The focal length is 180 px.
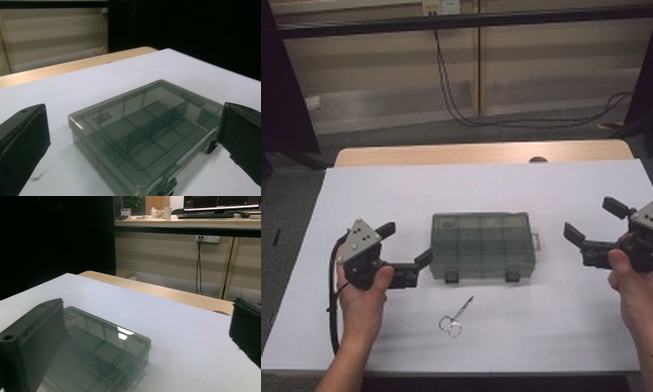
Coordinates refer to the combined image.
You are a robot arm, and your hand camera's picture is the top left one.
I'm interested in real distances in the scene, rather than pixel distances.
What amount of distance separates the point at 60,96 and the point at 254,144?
12.56 inches

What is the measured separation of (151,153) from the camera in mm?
251

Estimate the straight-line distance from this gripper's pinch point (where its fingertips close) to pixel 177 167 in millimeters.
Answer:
101

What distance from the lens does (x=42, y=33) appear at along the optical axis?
1.397 m

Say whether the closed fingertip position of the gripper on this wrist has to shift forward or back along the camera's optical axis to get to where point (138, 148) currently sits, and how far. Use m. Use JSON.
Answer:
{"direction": "forward", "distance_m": 0.140}

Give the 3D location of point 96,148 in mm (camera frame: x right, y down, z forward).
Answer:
(-37, 56, 192)

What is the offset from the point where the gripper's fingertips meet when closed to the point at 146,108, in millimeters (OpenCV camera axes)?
(29, 13, 221)

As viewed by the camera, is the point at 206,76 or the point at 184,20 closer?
the point at 206,76

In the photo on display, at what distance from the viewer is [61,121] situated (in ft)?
0.915

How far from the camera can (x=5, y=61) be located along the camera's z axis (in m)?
1.270

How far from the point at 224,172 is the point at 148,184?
139mm

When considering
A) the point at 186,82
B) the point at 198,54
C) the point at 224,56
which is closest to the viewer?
the point at 186,82

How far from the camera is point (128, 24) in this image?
55.13 inches

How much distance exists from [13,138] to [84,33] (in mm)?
1811

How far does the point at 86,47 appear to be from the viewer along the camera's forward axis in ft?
5.873

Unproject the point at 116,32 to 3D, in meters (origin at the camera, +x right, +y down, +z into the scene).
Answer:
(-0.117, -0.525, 1.410)

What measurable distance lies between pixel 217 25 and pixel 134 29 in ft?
2.183

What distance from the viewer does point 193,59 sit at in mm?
597

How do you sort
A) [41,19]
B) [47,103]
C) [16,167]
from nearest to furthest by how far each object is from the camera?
[16,167]
[47,103]
[41,19]

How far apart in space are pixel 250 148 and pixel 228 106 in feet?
0.071

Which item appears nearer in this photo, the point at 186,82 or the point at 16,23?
the point at 186,82

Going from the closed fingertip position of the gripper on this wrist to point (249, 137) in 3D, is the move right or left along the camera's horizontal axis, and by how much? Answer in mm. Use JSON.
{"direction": "right", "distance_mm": 49}

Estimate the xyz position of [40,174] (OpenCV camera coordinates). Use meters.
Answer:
(-0.107, 0.091, 0.201)

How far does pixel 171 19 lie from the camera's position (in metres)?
1.173

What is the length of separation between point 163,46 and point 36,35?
1006 millimetres

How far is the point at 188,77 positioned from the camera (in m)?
0.482

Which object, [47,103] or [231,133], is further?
[47,103]
